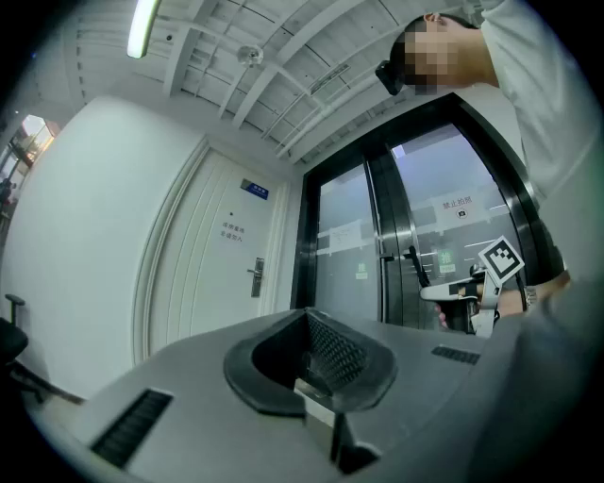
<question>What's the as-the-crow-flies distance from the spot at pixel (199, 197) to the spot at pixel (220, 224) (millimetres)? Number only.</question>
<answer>277</answer>
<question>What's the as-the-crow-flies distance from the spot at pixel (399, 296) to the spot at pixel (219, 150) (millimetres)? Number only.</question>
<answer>1852</answer>
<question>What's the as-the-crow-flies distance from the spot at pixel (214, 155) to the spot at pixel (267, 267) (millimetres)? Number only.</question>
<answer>1167</answer>
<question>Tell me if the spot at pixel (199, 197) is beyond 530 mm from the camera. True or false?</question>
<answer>True.</answer>
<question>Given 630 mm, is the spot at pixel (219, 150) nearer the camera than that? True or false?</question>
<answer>False.</answer>
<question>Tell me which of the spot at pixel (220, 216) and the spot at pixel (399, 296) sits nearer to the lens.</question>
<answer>spot at pixel (399, 296)</answer>
